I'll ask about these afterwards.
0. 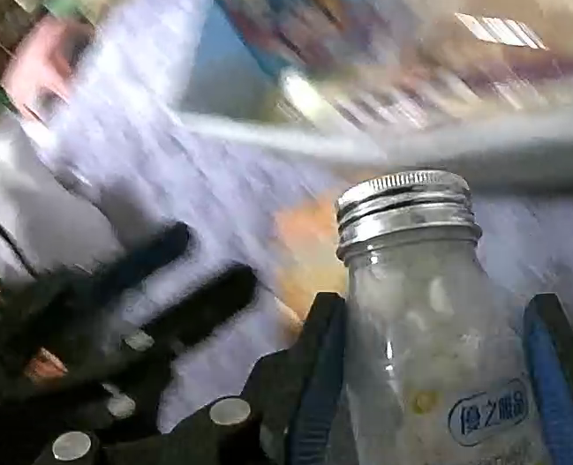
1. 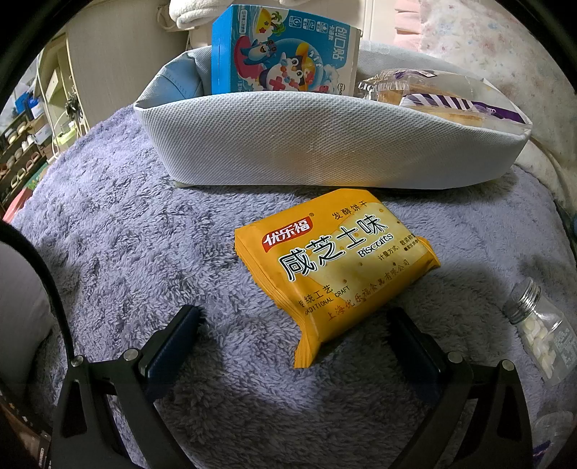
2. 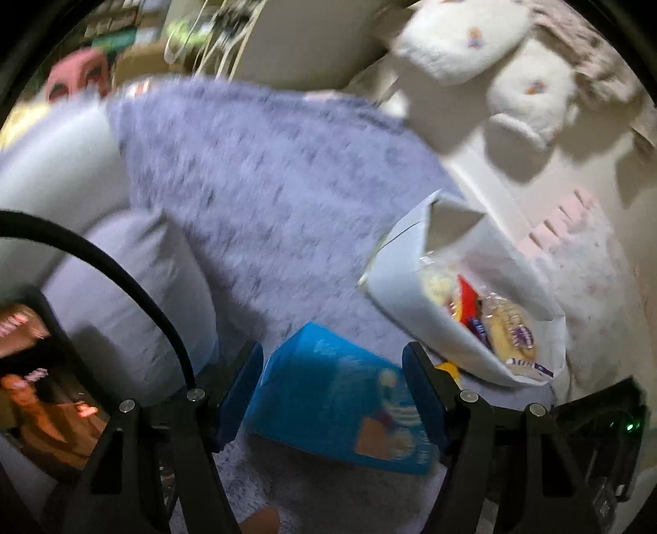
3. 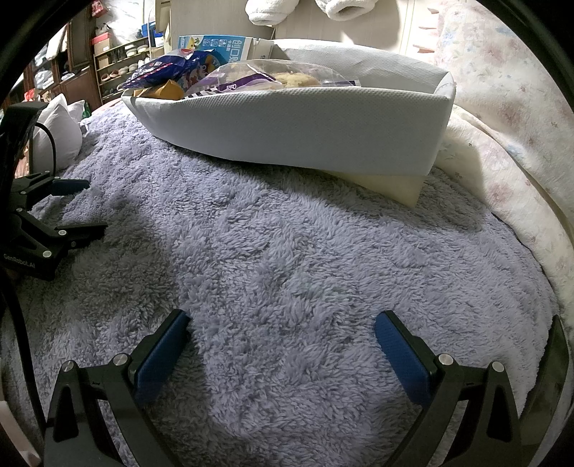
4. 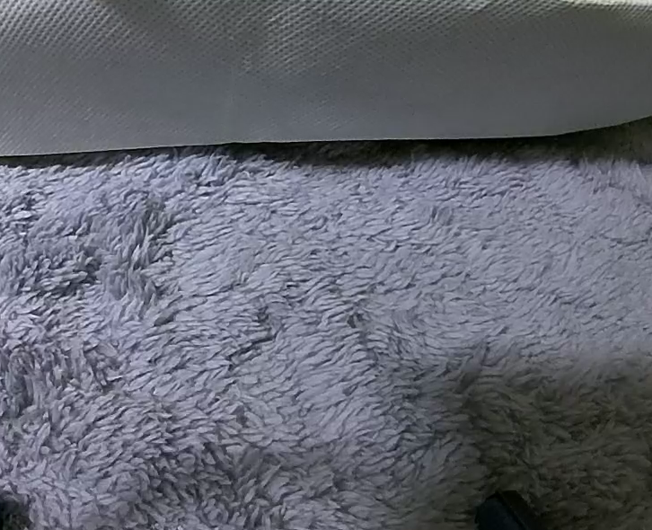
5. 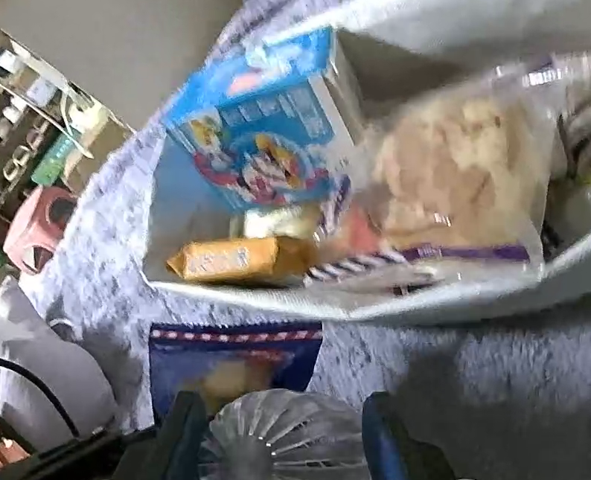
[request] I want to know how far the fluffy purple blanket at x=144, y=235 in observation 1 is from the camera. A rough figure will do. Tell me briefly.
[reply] 0.14 m, roughly.
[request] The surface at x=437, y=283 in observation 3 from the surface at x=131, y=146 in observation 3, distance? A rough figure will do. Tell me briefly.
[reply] About 0.36 m.
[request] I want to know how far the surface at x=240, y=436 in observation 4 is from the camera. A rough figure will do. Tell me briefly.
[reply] 0.11 m or so.
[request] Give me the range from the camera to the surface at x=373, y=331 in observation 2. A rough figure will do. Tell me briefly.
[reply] That's 0.24 m.
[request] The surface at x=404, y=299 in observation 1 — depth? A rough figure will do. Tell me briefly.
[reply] Its depth is about 0.11 m.
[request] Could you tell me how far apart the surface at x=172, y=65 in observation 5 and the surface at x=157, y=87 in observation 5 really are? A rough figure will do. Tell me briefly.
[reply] Roughly 0.05 m.
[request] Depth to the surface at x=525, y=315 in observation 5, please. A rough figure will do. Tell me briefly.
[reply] The depth is 0.23 m.
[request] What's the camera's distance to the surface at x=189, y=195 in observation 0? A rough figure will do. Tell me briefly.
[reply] Roughly 0.41 m.
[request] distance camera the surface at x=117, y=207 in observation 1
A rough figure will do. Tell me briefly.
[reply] Close to 0.15 m.
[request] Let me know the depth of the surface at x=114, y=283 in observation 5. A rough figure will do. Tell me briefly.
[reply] Looks like 0.54 m.
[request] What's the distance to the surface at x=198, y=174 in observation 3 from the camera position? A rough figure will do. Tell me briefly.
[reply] 0.18 m, roughly.
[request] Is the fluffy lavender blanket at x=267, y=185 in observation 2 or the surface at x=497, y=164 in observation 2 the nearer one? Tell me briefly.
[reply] I'd say the fluffy lavender blanket at x=267, y=185 in observation 2.
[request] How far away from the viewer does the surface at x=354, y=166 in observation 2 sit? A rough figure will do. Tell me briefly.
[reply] Maybe 0.35 m.
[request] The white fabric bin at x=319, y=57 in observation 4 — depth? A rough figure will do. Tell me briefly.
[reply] Depth: 0.13 m.
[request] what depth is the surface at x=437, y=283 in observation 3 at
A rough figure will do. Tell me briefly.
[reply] I'd estimate 0.12 m.
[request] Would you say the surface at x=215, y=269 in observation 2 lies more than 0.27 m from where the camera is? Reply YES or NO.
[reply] NO
